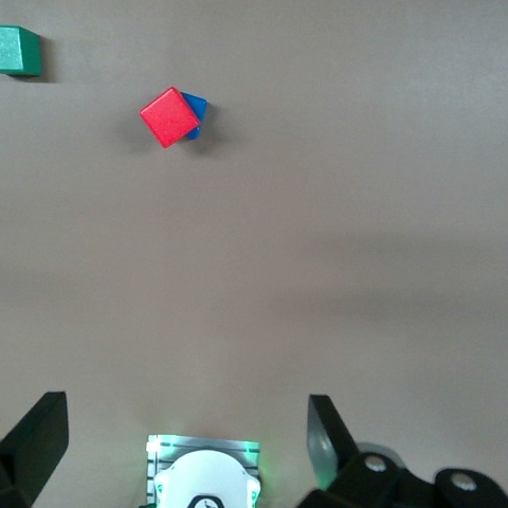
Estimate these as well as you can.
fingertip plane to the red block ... 32.6cm
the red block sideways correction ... 4.2cm left
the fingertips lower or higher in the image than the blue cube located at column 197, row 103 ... lower
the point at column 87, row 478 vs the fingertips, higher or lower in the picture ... lower
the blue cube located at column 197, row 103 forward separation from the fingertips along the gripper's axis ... 36.5cm
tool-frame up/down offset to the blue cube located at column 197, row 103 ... 20.6cm up
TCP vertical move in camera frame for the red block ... up
